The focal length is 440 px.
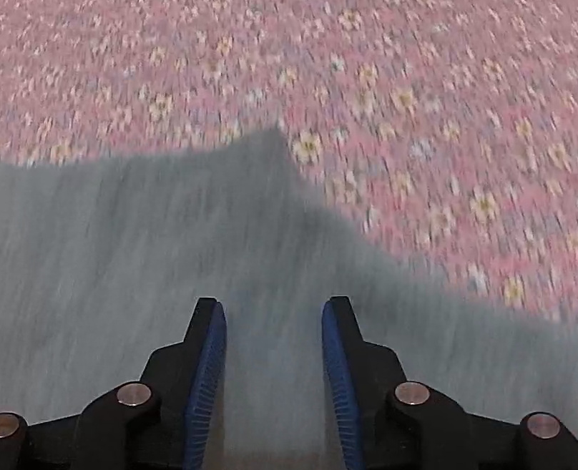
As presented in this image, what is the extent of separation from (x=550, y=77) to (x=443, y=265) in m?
0.109

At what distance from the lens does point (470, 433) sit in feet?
0.223

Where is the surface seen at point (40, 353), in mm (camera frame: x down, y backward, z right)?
(42, -130, -84)

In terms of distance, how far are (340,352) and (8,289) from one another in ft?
0.402

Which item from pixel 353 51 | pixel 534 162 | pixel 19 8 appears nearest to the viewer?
pixel 534 162

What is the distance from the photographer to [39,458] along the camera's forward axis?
0.064 metres

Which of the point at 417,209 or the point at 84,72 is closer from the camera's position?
the point at 417,209

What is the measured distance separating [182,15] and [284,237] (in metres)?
0.132

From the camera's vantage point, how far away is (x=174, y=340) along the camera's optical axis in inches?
5.03

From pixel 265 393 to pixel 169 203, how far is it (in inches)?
2.80

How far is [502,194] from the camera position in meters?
0.143

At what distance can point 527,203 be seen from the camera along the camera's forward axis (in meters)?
0.141

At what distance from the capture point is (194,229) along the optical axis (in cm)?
14.2

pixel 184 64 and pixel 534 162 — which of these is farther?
pixel 184 64

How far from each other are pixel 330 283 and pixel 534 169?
8.9 centimetres

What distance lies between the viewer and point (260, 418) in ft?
0.386

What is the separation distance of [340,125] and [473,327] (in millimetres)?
86

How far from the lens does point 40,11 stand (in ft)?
0.697

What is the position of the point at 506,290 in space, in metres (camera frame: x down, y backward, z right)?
(0.018, -0.128, 0.069)

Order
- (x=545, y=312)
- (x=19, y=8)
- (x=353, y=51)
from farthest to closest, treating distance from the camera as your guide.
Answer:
(x=19, y=8) → (x=353, y=51) → (x=545, y=312)

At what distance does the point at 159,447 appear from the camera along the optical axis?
69mm

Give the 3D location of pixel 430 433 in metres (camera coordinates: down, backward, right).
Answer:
(0.035, -0.069, 0.025)

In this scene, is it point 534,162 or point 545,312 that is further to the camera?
point 534,162
